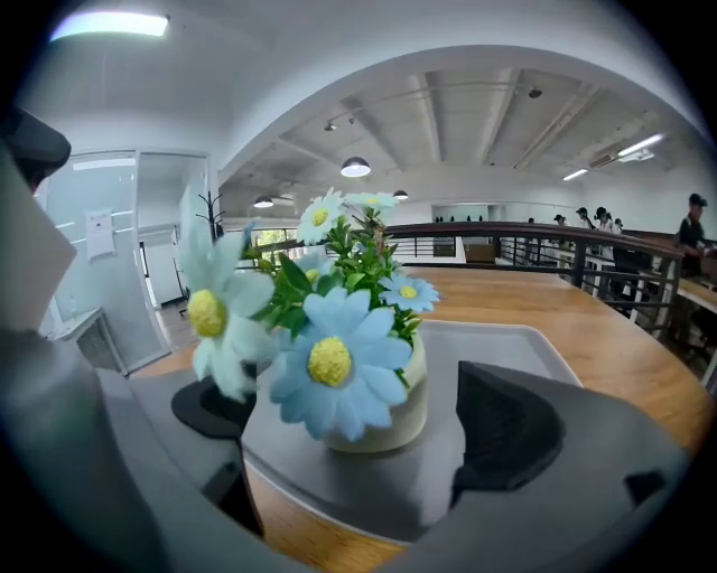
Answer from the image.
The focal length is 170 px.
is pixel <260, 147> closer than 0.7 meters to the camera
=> no
